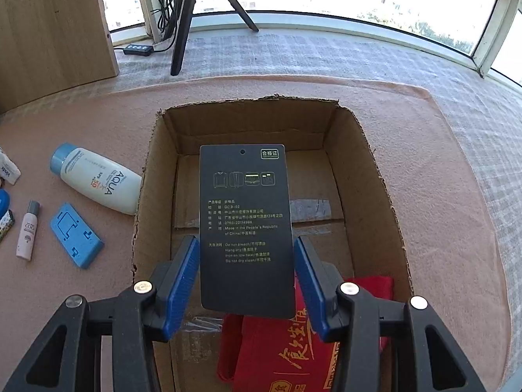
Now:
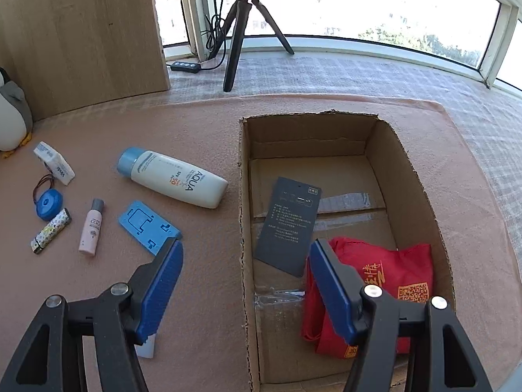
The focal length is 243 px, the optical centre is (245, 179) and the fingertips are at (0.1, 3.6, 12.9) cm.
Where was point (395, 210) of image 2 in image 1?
[354, 223]
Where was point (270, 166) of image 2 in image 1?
[200, 164]
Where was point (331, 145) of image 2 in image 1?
[279, 138]
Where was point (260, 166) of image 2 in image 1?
[190, 164]
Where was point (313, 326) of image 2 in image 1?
[229, 365]
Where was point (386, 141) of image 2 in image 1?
[348, 134]
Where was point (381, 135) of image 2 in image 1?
[342, 126]
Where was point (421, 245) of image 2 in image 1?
[381, 277]
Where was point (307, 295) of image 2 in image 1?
[222, 330]
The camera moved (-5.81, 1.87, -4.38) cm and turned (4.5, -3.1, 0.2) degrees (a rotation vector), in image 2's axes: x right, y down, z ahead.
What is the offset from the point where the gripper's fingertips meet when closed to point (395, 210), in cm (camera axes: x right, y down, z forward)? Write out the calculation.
Same point in image 1: (354, 223)
Lens distortion: large, but it has little effect on this depth
With the camera's turn undone = (354, 223) rotated by (-4.5, 3.1, -0.2) degrees = (373, 244)
Shift in y = 244 - 210 = 34 px
Pixels from centre = 244 - 179 = 65 px
Depth = (focal length * move down - pixels from centre * move ahead) / shift = (243 * 1.87 - 65 * (-4.38)) / 34 = (454.41 - (-284.7)) / 34 = 739.11 / 34 = 21.7 cm
Right of the camera ~ 15.6 cm
Down from the camera ~ 3.2 cm
From the fingertips = (right, down, depth) - fingertips = (15.6, 3.2, 21.7) - (0.1, 3.6, 12.9) = (15.5, -0.4, 8.8) cm
Is that point where the fingertips would close? no
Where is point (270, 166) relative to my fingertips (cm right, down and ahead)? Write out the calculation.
Same point in image 1: (200, 164)
Lens distortion: small
With the camera's turn undone = (200, 164) rotated by (-4.5, 3.1, -0.2) degrees = (214, 183)
Shift in x = 214 - 270 = -56 px
Pixels from centre = 214 - 245 = -31 px
Depth = (focal length * move right - pixels from centre * move ahead) / shift = (243 * (-5.81) - (-31) * (-4.38)) / (-56) = (-1411.83 - 135.78) / (-56) = -1547.61 / (-56) = 27.6 cm
Right of the camera = (x - centre x) * depth / focal length = (270 - 245) * 27.6 / 243 = 2.8 cm
Down from the camera = (y - centre y) * depth / focal length = (166 - 179) * 27.6 / 243 = -1.5 cm
From the fingertips = (right, down, depth) - fingertips = (2.8, -1.5, 27.6) - (0.1, 3.6, 12.9) = (2.7, -5.1, 14.7) cm
Is that point where the fingertips would close? no
